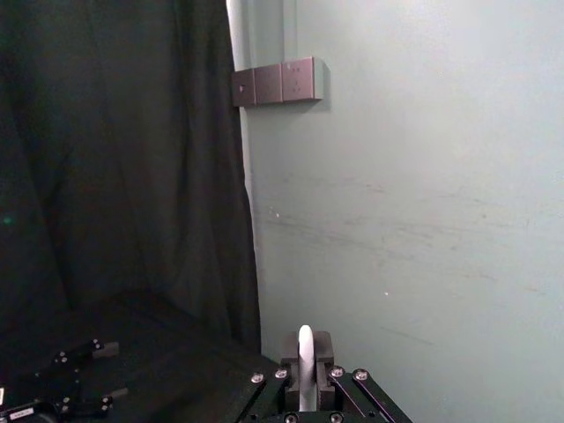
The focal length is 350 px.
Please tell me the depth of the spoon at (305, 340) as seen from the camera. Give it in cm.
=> Approximately 15.0 centimetres
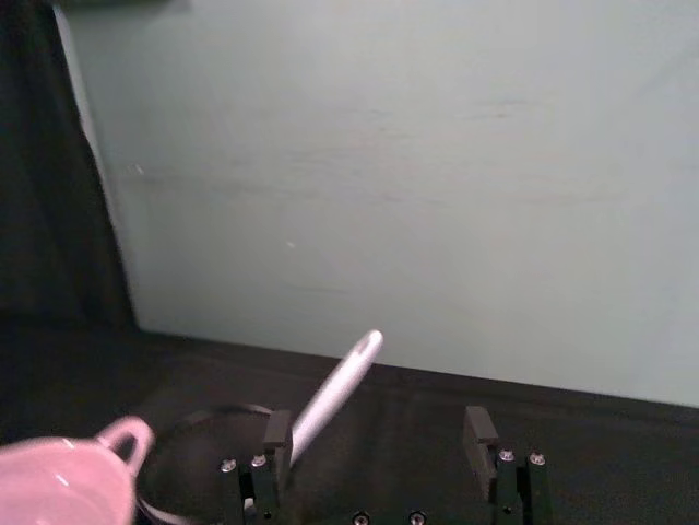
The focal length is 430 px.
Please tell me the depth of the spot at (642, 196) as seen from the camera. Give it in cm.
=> Approximately 63.7 centimetres
